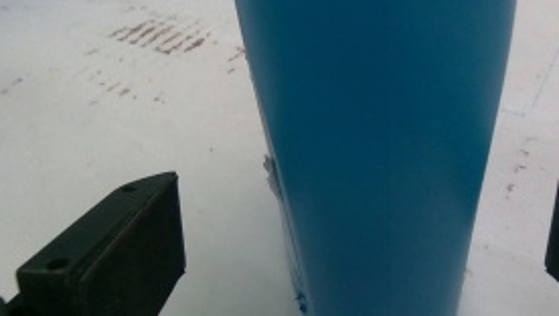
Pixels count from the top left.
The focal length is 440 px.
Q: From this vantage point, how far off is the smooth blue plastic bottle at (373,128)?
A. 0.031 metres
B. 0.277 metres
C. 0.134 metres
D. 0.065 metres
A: D.
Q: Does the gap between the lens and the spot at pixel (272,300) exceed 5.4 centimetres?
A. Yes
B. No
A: A.
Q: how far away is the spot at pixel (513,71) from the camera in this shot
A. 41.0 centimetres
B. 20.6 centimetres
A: B.
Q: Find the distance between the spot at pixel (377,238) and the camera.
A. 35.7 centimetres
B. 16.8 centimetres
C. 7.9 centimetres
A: C.
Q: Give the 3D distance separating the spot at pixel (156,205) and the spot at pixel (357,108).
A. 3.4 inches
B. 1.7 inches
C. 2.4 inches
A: B.
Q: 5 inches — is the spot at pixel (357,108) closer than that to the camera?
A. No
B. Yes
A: B.
